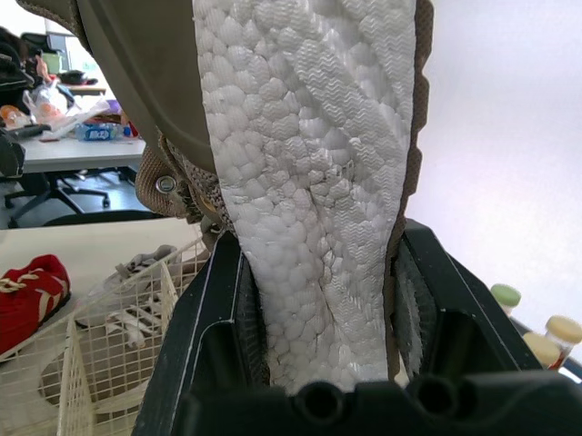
Find the depth of the spot at pixel (426, 30).
1) 3.6 cm
2) 6.1 cm
=> 2) 6.1 cm
Report the depth value at the spot at pixel (242, 113).
1) 62.7 cm
2) 13.5 cm
3) 6.3 cm
4) 29.1 cm
=> 3) 6.3 cm
Depth to the spot at pixel (345, 253), please.
1) 14.4 cm
2) 3.7 cm
3) 7.3 cm
=> 3) 7.3 cm
What's the as-the-crow-flies distance from the spot at pixel (223, 256) to the spot at pixel (242, 113)?
1) 1.7 cm
2) 2.9 cm
3) 1.0 cm
=> 2) 2.9 cm
Does the spot at pixel (371, 233) lie beyond 10 cm of the camera?
1) Yes
2) No
=> 2) No
Depth to the spot at pixel (386, 261), please.
1) 3.8 cm
2) 7.6 cm
=> 2) 7.6 cm
